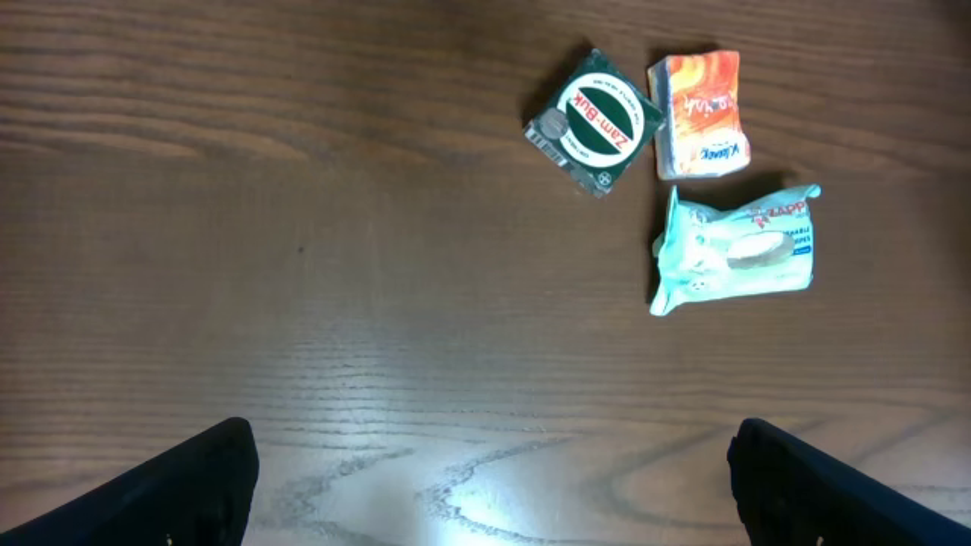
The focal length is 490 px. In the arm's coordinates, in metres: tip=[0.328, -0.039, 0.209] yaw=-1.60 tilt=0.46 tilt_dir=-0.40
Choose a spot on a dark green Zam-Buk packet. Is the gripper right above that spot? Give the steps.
Dark green Zam-Buk packet: at (598, 122)
Spot straight below the gripper: (425, 318)
Gap right in the picture ≈ 0.102 m
Gap up in the picture ≈ 0.121 m
Picture right, in the arm's axes = (cos(yaw), sin(yaw)) = (cos(-1.60), sin(-1.60)) = (-0.029, -1.000)
Picture up, in the arm's axes = (-sin(yaw), cos(yaw)) = (1.000, -0.029)
Move = gap right * picture right + gap up * picture up = 0.102 * (-0.029, -1.000) + 0.121 * (1.000, -0.029) = (0.118, -0.106) m
Target = tip + move = (0.328, -0.039) + (0.118, -0.106) = (0.446, -0.145) m
Distance to move = sqrt(0.118^2 + (-0.106)^2) = 0.159 m
Lined up (within 0.02 m)? 0.159 >= 0.02, so no
